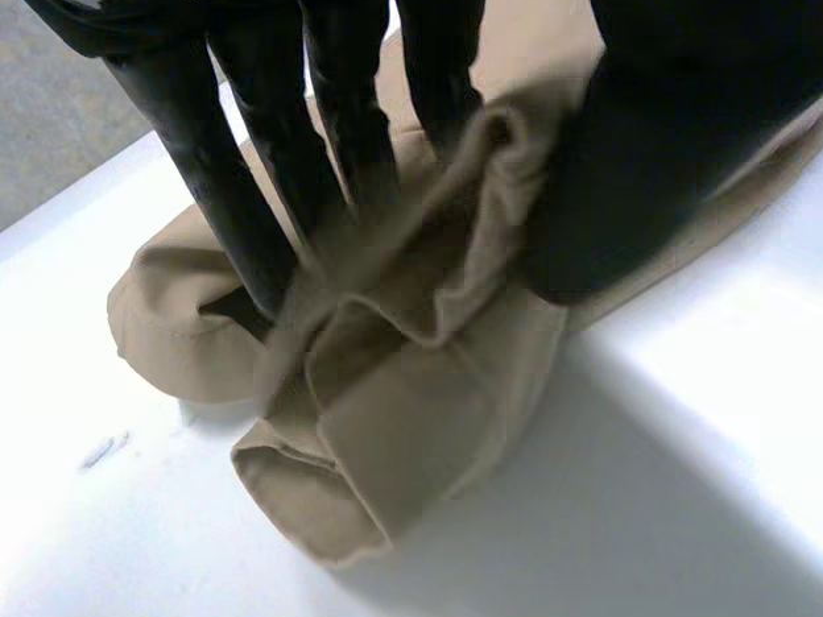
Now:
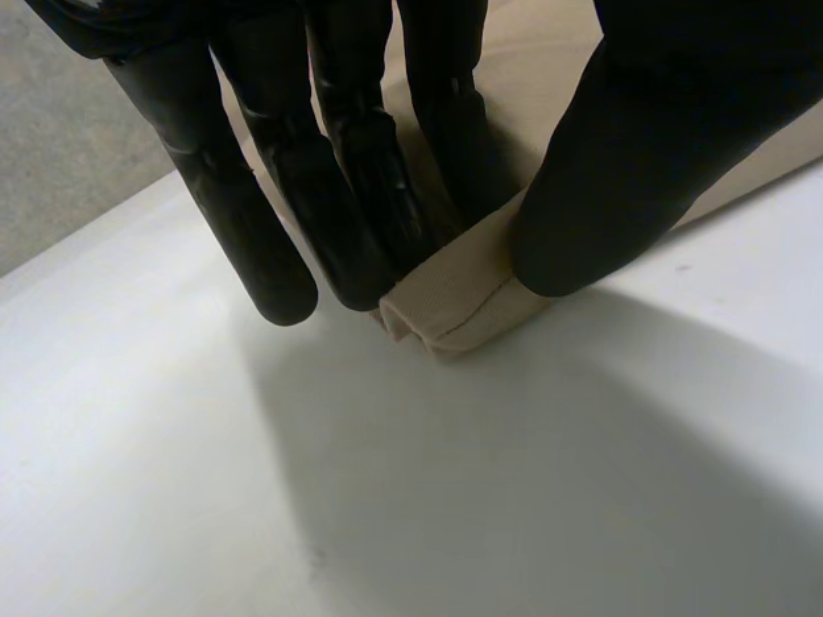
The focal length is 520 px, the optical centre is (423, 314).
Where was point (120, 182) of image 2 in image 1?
[105, 143]
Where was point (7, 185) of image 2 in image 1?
[11, 147]
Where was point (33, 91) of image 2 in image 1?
[26, 68]
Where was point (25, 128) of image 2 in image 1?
[22, 99]
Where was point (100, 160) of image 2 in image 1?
[87, 125]
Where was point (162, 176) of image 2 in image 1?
[140, 137]
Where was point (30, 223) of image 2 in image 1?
[33, 178]
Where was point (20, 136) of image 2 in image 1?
[18, 106]
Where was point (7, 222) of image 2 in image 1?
[14, 177]
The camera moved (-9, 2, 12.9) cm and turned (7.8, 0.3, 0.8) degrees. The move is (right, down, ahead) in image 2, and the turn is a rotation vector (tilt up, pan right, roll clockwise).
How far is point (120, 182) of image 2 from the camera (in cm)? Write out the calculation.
In image 1: (105, 143)
Lens distortion: small
With the camera's turn undone = (105, 143) rotated by (-7.8, -0.3, -0.8) degrees = (110, 222)
Parallax in y = 222 − 182 = 40 px
Pixels from centre = 222 − 314 = -92 px
Depth = (focal length × move down − pixels from centre × move ahead) / parallax = (520 × 2 − (-92) × 12.9) / 40 = (1040 − (-1186.8)) / 40 = 2226.8 / 40 = 55.7 cm
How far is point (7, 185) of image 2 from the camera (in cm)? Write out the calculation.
In image 1: (11, 147)
Lens distortion: small
With the camera's turn undone = (11, 147) rotated by (-7.8, -0.3, -0.8) degrees = (18, 227)
Parallax in y = 227 − 185 = 42 px
Pixels from centre = 227 − 314 = -87 px
Depth = (focal length × move down − pixels from centre × move ahead) / parallax = (520 × 2 − (-87) × 12.9) / 42 = (1040 − (-1122.3)) / 42 = 2162.3 / 42 = 51.5 cm
